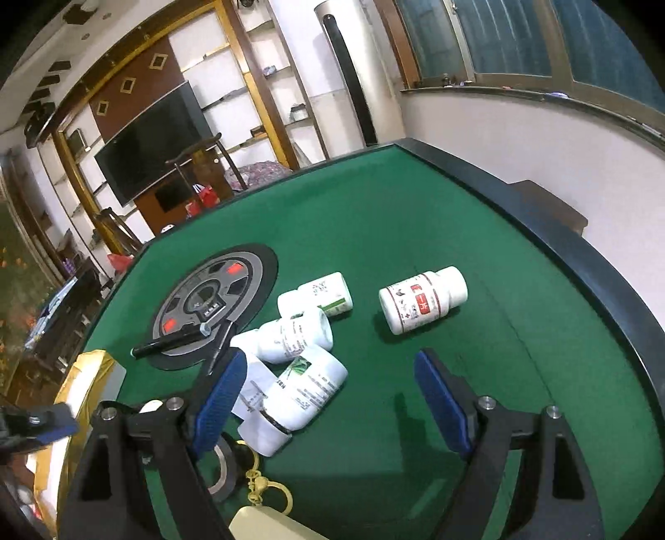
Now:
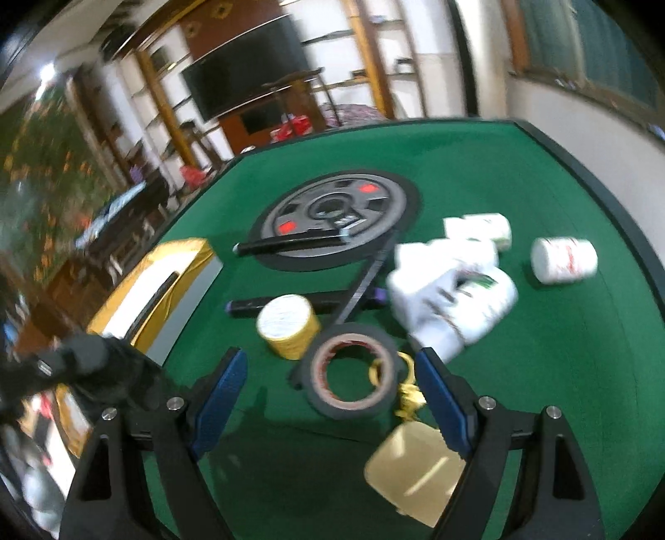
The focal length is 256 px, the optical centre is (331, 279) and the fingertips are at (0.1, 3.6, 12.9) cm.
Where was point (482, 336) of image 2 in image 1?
[308, 421]
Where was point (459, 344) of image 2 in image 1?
[282, 434]
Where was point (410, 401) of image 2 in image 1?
[255, 485]
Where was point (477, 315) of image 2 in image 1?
[291, 403]
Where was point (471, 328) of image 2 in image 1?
[289, 417]
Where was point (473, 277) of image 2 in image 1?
[295, 359]
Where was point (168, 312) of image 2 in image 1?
[89, 419]
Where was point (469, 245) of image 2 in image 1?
[292, 324]
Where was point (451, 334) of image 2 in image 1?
[270, 426]
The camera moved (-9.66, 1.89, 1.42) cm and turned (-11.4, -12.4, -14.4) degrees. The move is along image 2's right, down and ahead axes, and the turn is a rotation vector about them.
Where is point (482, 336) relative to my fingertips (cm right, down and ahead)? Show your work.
Match in image 1: (308, 421)
Lens distortion: too large to triangulate
Depth by eye ≈ 14.5 cm
Right of the camera ≈ 10.0 cm
Down from the camera ≈ 3.8 cm
Offset = (right, down, depth) - fingertips = (10.0, 3.8, 14.5) - (0.1, 3.6, 12.9) = (9.9, 0.2, 1.6) cm
Between the fingers? no
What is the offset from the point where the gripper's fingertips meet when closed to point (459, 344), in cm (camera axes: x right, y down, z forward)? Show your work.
Match in image 1: (282, 434)
Lens distortion: too large to triangulate
Depth by eye ≈ 14.0 cm
Right of the camera ≈ 7.9 cm
Down from the camera ≈ 4.0 cm
Offset = (right, down, depth) - fingertips = (7.9, 4.0, 14.0) - (0.1, 3.6, 12.9) = (7.8, 0.4, 1.1) cm
Between the fingers? no
